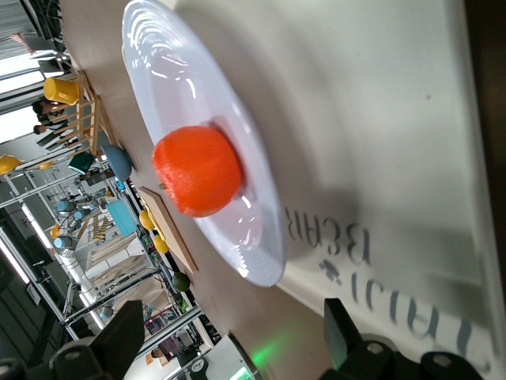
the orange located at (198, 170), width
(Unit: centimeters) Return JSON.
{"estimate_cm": 6.1}
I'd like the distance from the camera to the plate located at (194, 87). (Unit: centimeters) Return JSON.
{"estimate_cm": 24.8}
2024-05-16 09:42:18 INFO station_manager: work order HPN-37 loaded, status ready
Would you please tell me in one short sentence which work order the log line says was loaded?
The log line says work order HPN-37 was loaded.
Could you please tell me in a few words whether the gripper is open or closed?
The gripper is open.
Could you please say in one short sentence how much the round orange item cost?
I can't tell its price from the photo.
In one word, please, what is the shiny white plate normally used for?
Serving
